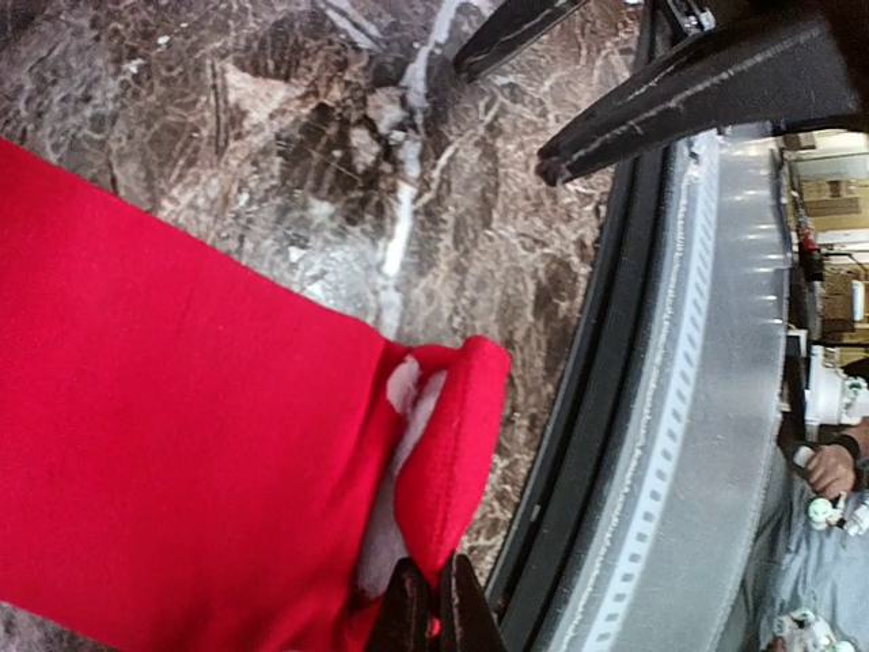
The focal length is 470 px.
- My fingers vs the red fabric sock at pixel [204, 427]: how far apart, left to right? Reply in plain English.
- In the left-right direction, the red fabric sock at pixel [204, 427] is displaced from the claw by 1.6in left.
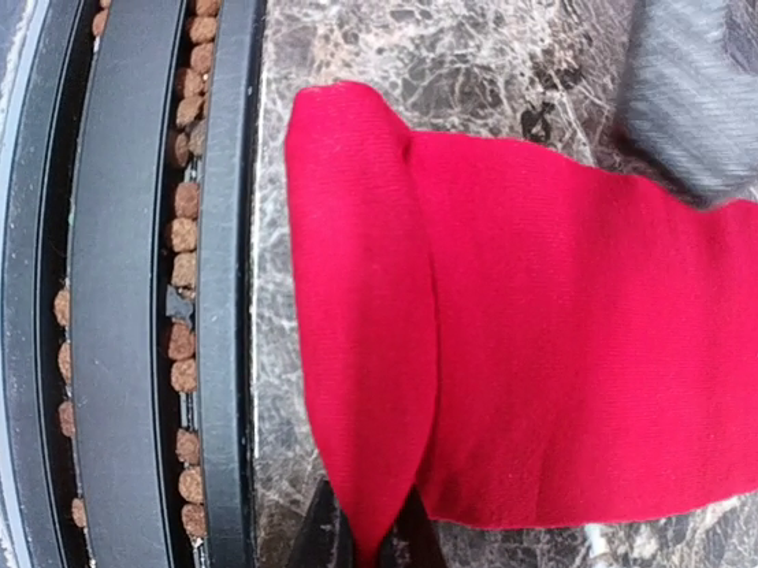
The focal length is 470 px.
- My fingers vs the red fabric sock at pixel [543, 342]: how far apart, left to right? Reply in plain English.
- In the left-right direction, the red fabric sock at pixel [543, 342] is displaced from the claw by 1.4in right.
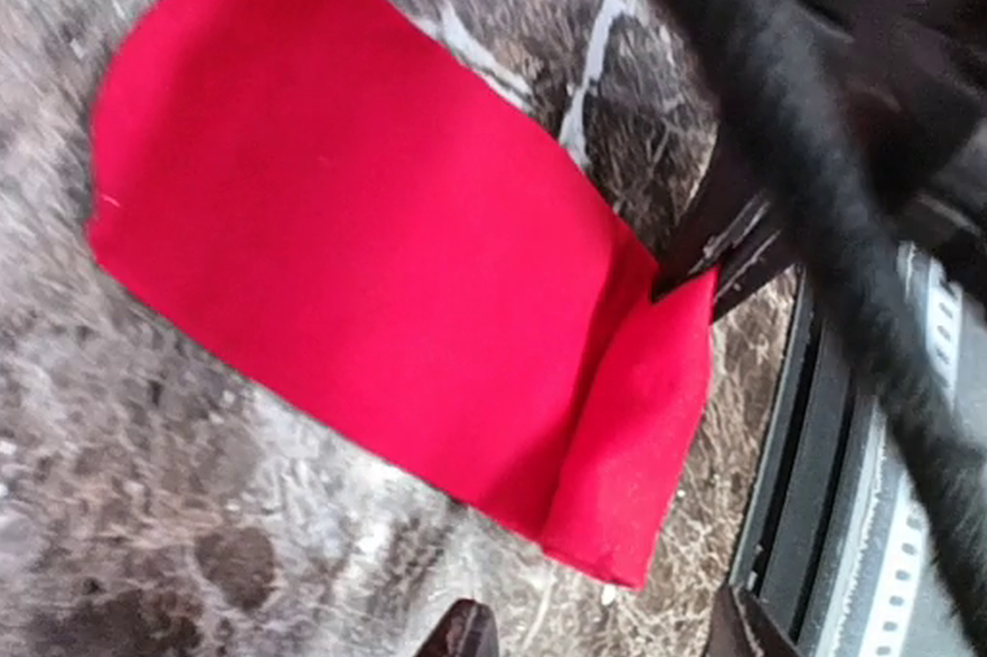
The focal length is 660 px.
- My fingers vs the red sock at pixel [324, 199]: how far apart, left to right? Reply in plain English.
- In the left-right direction, the red sock at pixel [324, 199] is displaced from the claw by 2.1in left.
